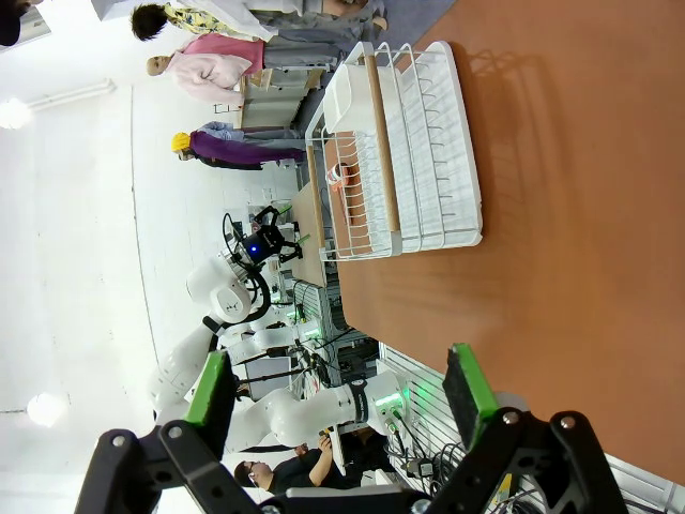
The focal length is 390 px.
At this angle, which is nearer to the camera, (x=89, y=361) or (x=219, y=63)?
(x=219, y=63)

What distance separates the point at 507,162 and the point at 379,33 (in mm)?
2196

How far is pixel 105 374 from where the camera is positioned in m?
2.902

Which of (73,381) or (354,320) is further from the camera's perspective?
(73,381)

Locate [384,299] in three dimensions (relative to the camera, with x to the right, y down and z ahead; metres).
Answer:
(0.109, 0.091, 1.007)

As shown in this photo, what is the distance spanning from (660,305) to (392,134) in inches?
25.46

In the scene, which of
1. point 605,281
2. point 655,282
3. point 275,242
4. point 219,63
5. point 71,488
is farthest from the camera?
point 71,488

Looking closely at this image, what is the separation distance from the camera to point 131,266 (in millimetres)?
3008

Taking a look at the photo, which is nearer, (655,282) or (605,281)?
(655,282)

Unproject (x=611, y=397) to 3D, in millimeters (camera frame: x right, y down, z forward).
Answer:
(292, 145, 333)

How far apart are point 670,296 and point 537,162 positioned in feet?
0.745

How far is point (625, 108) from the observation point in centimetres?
27.8

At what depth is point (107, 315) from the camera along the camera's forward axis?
293.5cm

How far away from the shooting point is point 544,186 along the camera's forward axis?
41.4 centimetres

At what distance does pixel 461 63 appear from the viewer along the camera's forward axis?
0.524m

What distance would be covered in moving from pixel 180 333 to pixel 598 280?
327.9 centimetres

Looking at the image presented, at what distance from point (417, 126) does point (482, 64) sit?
8.66 inches

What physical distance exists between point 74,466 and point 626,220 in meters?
4.271

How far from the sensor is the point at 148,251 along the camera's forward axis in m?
3.055

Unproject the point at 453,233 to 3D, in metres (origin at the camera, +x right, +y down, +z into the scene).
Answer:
(0.177, -0.049, 0.605)

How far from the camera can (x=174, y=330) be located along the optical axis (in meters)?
3.099

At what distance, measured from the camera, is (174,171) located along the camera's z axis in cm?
312.9

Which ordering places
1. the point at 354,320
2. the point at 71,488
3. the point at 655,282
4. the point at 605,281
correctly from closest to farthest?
1. the point at 655,282
2. the point at 605,281
3. the point at 354,320
4. the point at 71,488
